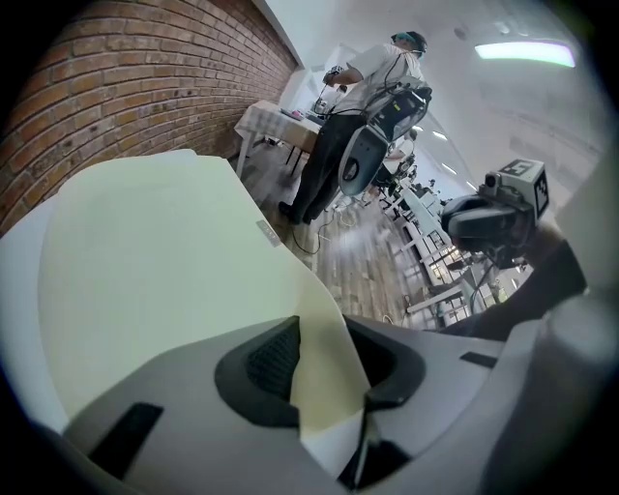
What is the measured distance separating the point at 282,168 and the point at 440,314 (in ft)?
11.072

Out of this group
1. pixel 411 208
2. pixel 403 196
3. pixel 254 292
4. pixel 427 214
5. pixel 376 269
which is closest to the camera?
pixel 254 292

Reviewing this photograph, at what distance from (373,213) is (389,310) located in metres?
1.847

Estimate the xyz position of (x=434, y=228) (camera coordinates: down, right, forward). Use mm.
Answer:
(-291, 1920, 1868)

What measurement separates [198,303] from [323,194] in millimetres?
1272

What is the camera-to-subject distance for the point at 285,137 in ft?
3.420

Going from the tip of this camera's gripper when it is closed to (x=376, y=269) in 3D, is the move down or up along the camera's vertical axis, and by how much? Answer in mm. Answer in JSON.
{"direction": "down", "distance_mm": 215}

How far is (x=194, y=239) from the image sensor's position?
4.96 inches

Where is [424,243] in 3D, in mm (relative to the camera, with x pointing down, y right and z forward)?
(-85, 2303, 2552)

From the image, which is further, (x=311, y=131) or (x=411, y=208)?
(x=411, y=208)

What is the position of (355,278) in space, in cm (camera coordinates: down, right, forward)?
(32.0, 44.5, 142.2)

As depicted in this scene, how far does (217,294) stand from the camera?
0.373ft

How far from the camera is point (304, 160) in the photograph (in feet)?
7.186

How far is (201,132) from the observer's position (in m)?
0.750

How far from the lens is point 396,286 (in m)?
1.675

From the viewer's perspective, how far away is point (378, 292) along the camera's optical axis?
1.471m

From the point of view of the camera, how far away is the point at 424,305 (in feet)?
4.425

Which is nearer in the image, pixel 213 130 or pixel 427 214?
pixel 213 130

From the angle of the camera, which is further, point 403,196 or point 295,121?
point 403,196

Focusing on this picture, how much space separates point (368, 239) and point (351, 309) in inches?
43.58

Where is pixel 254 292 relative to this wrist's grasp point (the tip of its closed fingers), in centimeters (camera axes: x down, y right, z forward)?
(-1.3, -5.8, 1.2)

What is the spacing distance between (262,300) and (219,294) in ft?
0.132

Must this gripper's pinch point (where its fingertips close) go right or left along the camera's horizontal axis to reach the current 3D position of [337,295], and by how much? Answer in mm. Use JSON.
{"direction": "right", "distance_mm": 213}

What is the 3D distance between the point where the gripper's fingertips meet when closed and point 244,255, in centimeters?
8.8

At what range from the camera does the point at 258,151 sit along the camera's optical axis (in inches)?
75.98

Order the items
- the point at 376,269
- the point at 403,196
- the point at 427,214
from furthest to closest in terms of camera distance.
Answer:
the point at 403,196 > the point at 427,214 > the point at 376,269

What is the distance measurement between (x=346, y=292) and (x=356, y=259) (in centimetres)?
45.9
